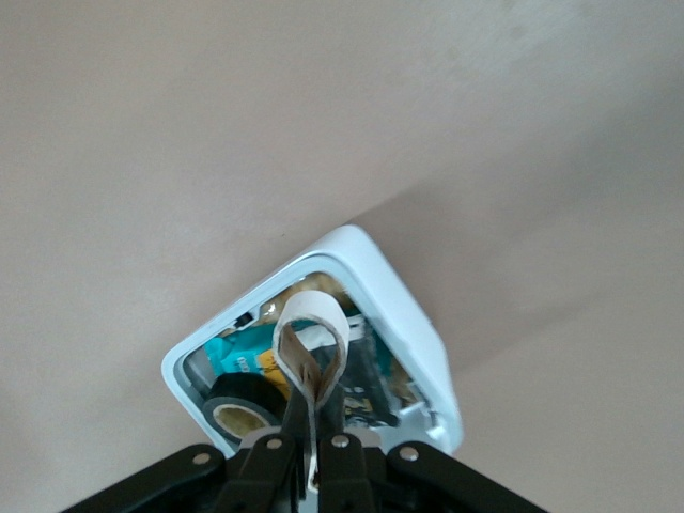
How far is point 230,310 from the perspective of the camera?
0.241m

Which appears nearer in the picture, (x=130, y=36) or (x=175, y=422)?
(x=130, y=36)

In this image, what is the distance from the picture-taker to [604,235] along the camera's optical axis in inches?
12.29

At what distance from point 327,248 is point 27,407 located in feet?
1.464

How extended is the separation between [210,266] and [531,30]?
1.028 ft

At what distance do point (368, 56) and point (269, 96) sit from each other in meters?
0.082

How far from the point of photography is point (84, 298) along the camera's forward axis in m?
0.404

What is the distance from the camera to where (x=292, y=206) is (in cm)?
34.5

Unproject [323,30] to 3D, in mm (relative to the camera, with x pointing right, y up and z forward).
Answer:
(-16, 169, 305)

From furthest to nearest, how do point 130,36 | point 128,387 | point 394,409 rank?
1. point 128,387
2. point 130,36
3. point 394,409

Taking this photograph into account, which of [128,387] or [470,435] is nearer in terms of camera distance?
[470,435]

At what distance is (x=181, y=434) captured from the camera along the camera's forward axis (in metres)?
0.430

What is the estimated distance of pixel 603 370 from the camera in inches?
13.39

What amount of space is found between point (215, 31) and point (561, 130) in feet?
0.890

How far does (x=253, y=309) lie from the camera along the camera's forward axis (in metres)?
0.242

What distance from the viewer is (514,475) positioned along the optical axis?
1.248ft

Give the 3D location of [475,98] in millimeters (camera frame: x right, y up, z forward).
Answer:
(95, 117, 301)

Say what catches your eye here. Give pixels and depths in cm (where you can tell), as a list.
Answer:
- open bin (369,267)
- tape roll (238,402): 24.3 cm
